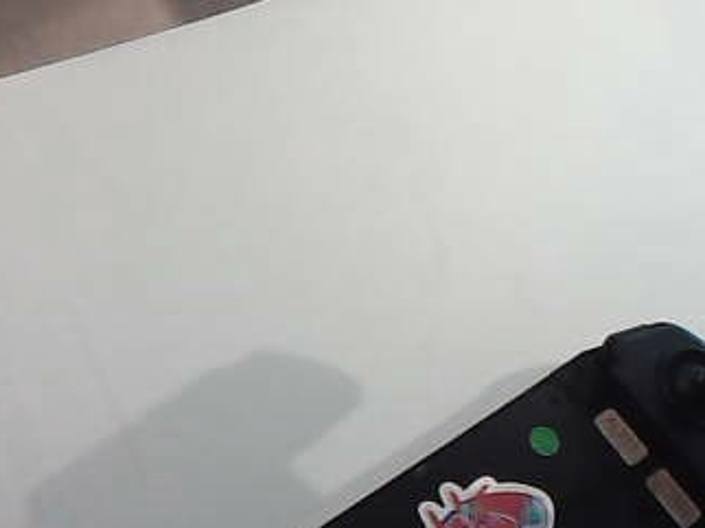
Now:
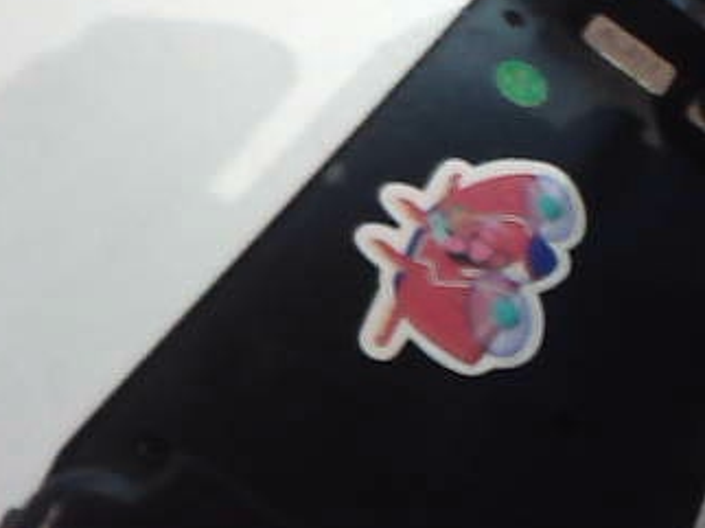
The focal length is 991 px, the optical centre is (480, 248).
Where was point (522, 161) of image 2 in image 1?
[527, 485]
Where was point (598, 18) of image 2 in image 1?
[609, 410]
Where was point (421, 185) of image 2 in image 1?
[464, 486]
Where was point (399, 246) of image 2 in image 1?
[440, 517]
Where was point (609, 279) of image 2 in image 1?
out of view
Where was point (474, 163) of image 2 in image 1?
[498, 481]
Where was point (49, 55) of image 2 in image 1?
[306, 351]
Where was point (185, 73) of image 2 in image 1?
[372, 375]
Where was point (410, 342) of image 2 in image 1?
out of view
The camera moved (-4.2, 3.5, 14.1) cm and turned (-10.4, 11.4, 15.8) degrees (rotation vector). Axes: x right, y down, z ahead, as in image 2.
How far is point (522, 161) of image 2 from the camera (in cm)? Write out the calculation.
Match in image 1: (527, 485)
Lens distortion: small
With the camera's turn undone = (527, 485) rotated by (10.4, -11.4, -15.8) degrees = (369, 309)
Shift in x = 369 - 522 = -153 px
Pixels from centre = 369 - 480 = -111 px
Depth = (focal length * move right - pixels from centre * move ahead) / shift = (991 * (-4.2) - (-111) * 14.1) / (-153) = (-4162.2 - (-1565.1)) / (-153) = -2597.1 / (-153) = 17.0 cm
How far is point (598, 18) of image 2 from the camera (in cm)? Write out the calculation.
Match in image 1: (609, 410)
Lens distortion: small
With the camera's turn undone = (609, 410) rotated by (10.4, -11.4, -15.8) degrees = (427, 216)
Shift in y = 216 - 18 = 198 px
Pixels from centre = 216 - 248 = -32 px
Depth = (focal length * move down - pixels from centre * move ahead) / shift = (991 * 3.5 - (-32) * 14.1) / 198 = (3468.5 - (-451.2)) / 198 = 3919.7 / 198 = 19.8 cm
